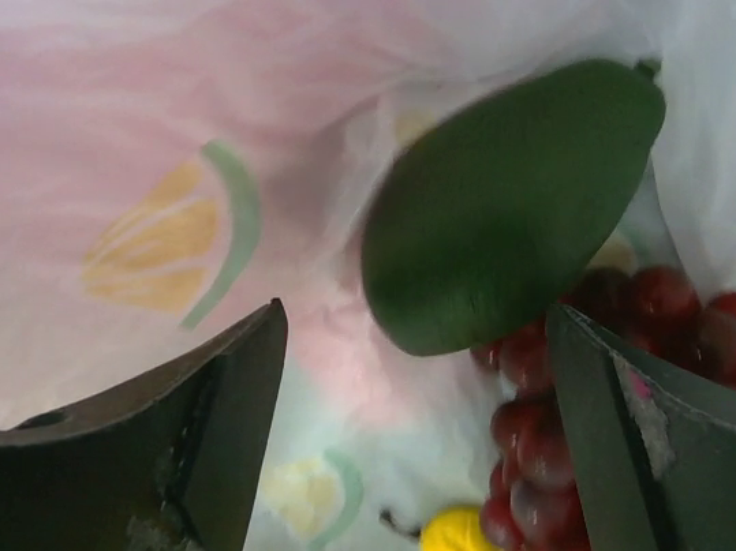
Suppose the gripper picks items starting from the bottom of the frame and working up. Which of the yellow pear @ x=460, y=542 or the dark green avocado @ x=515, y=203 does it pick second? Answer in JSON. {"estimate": "the dark green avocado"}
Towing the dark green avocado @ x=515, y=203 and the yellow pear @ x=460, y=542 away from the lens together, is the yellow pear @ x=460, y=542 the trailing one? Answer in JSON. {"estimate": "no"}
